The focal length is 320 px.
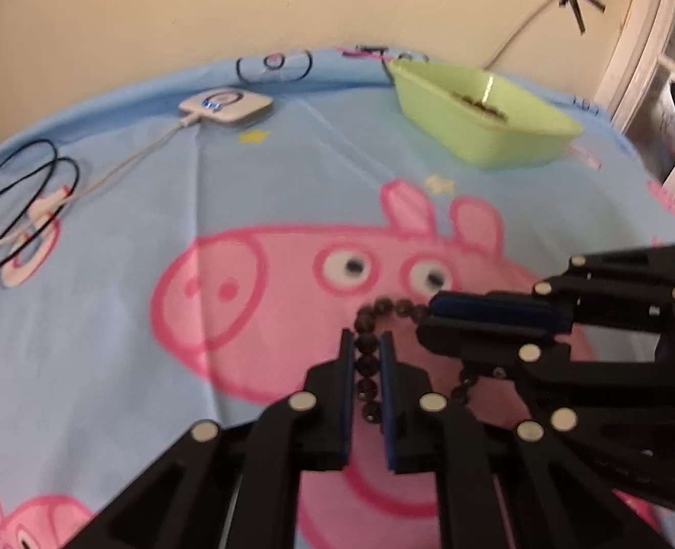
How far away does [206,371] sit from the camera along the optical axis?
126 millimetres

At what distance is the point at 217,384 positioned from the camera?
123mm

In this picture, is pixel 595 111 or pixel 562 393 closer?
pixel 562 393

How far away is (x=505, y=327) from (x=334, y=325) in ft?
0.246

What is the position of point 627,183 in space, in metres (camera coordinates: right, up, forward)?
(0.405, 0.129, 0.290)

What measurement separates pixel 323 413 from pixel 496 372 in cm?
6.2

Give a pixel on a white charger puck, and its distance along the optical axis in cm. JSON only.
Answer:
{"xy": [227, 105], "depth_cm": 25.4}

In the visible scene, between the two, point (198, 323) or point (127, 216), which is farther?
point (127, 216)

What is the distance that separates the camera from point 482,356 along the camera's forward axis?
4.00 inches

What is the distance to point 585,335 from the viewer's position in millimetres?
145

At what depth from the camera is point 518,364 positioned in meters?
0.088

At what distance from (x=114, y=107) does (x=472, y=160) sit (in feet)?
1.209

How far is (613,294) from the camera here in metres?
0.084

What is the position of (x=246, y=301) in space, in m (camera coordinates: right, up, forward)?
(-0.044, -0.013, 0.148)

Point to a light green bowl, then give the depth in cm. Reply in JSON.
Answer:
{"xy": [529, 149], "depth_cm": 22.6}

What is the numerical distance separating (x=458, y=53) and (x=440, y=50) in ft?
0.108

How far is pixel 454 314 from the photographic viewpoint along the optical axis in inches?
4.90

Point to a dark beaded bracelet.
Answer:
[367, 354]

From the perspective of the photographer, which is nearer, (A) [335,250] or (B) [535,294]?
(B) [535,294]

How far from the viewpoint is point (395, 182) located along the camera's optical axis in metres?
0.214
